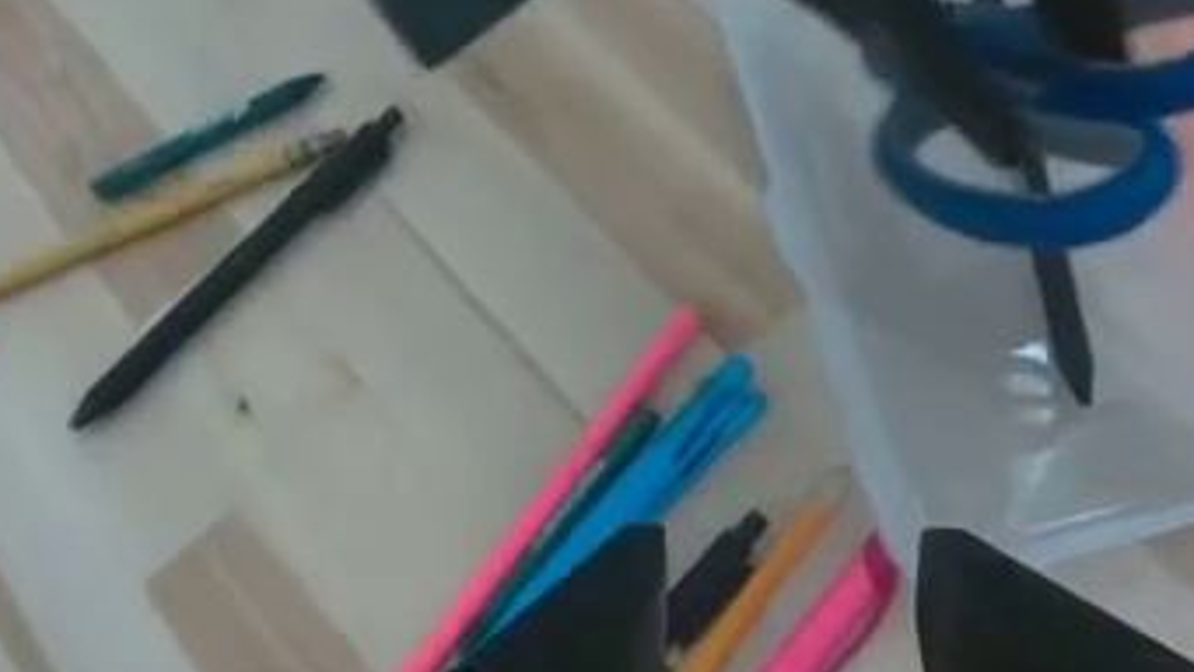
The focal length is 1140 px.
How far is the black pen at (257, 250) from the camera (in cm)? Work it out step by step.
Real span ≈ 14.1 cm
Edges: (70, 419), (401, 122)
Apparent span = sqrt((401 - 70)^2 + (419 - 122)^2) = 445 px
Depth = focal length * real span / apparent span = 1140 * 14.1 / 445 = 36.1 cm
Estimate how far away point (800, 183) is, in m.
0.352
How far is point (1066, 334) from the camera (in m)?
0.325
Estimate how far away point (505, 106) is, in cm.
38.2
